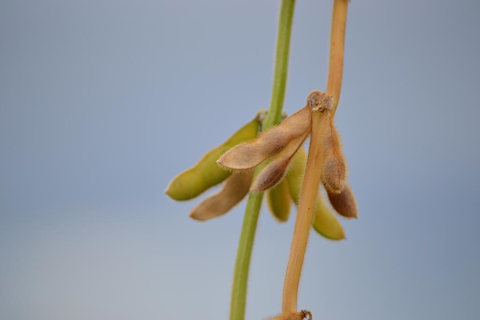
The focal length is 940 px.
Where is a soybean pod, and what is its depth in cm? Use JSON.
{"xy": [208, 167], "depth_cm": 43.0}
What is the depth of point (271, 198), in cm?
43.5
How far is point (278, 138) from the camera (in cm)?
35.0
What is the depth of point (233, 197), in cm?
43.0
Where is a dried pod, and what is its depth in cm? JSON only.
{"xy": [267, 142], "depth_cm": 35.2}
